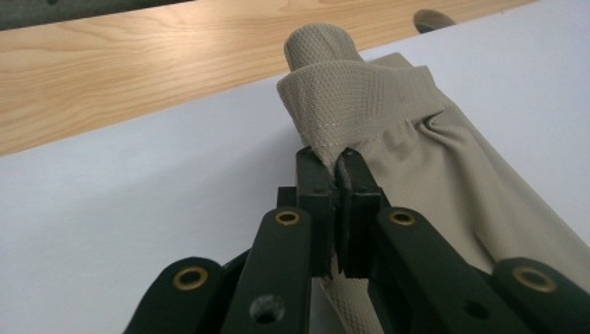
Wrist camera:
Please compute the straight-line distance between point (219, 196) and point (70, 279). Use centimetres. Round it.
about 7 cm
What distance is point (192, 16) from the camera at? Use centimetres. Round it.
about 22 cm
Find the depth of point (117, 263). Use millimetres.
about 123 mm
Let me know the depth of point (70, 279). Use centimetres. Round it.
about 12 cm
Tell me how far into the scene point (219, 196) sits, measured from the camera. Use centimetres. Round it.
about 14 cm
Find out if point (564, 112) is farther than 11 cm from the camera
yes
